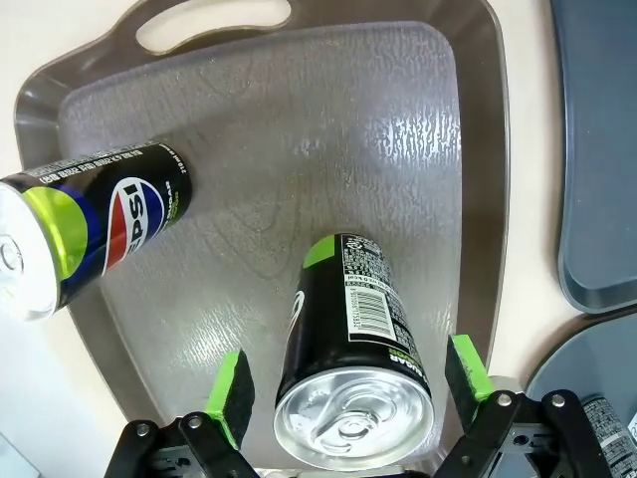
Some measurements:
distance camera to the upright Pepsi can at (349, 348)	4 in.
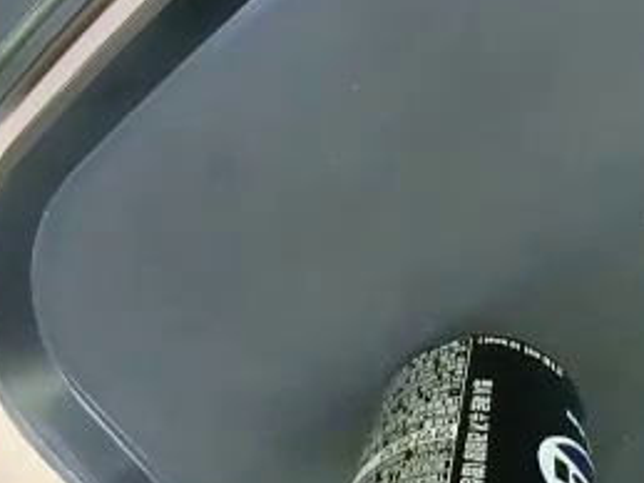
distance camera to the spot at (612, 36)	8 in.
